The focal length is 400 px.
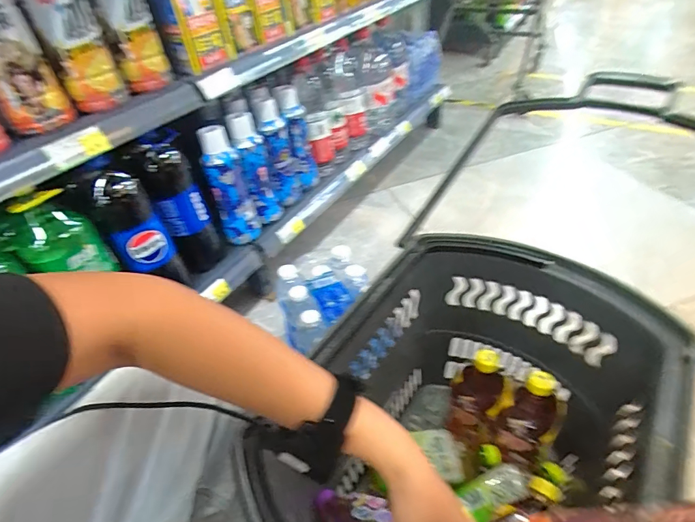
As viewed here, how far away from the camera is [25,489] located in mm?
351

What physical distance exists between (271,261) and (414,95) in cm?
110.5

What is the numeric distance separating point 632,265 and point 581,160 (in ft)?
1.33

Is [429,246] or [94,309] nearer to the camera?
[94,309]

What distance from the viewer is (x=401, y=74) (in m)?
1.50

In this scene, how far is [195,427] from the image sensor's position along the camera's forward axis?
1.284 ft

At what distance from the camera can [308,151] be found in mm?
1157

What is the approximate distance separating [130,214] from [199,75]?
0.32 meters

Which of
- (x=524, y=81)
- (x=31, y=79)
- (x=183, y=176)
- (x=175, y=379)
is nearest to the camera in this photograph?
(x=175, y=379)

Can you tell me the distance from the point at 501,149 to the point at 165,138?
4.731 ft

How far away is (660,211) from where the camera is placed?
4.299 feet

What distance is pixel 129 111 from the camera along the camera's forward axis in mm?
690

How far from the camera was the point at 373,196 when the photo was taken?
143.6 centimetres

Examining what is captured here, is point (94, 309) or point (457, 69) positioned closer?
point (94, 309)

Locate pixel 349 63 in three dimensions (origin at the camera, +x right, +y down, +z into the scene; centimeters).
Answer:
(0.5, -62.2, 125.4)

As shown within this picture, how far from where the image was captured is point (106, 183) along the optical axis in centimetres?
71.7

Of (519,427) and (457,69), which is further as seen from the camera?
(457,69)

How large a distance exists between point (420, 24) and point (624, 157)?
1.21 metres

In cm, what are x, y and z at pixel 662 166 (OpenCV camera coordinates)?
(123.4, -37.2, 156.0)

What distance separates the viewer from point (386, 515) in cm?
45.9

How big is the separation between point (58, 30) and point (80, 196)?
0.840ft

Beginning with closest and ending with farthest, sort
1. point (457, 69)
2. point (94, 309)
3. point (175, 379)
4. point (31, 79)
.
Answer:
point (94, 309) → point (175, 379) → point (31, 79) → point (457, 69)

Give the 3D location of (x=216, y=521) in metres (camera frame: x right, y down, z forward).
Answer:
(-0.165, 0.326, 0.498)
